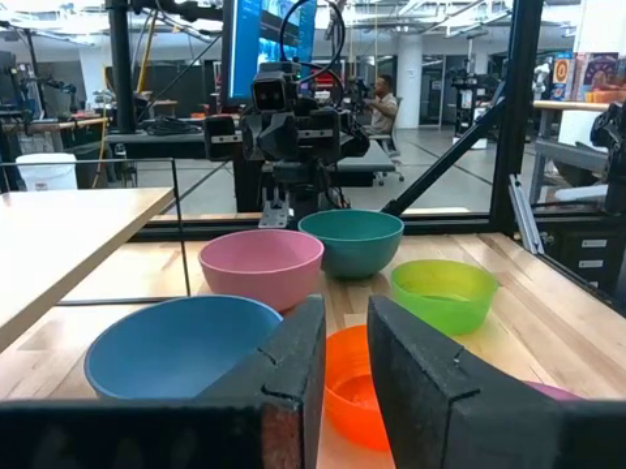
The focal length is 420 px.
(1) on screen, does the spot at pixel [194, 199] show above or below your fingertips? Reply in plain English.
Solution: In the frame, the spot at pixel [194, 199] is above the fingertips.
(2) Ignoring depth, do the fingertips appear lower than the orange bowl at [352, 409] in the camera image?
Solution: No.
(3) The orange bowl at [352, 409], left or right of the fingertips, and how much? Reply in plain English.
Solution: For the fingers to line up with the orange bowl at [352, 409], the hand should shift 2.0 centimeters to the right.
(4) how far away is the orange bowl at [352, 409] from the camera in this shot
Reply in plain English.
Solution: In camera coordinates, the orange bowl at [352, 409] has a depth of 29.4 centimeters.
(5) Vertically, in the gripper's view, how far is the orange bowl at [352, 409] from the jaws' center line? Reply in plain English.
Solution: In tool coordinates, the vertical delta from the gripper's pointing axis to the orange bowl at [352, 409] is 15.7 centimeters down.
